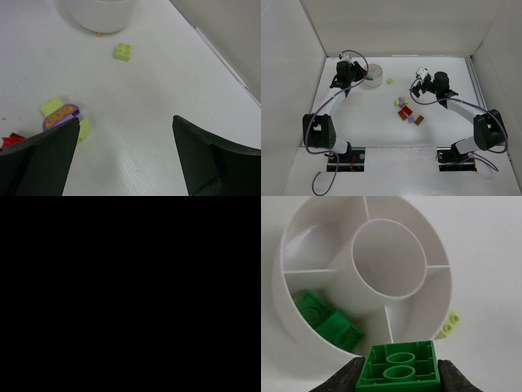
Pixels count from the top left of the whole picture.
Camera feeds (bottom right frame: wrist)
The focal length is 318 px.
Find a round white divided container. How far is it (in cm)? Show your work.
Pixel: (314, 213)
Edges: (275, 268), (450, 268)
Apparent size = 450 - 275 = 175 px
Actual size: about 15.0 cm
Distance = focal length * actual size / apparent size = 318 * 15.0 / 175 = 27.3 cm
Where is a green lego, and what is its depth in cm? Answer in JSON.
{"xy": [398, 375], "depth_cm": 13.6}
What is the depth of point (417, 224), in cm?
29.1
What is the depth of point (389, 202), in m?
0.28
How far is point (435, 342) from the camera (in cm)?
38.7
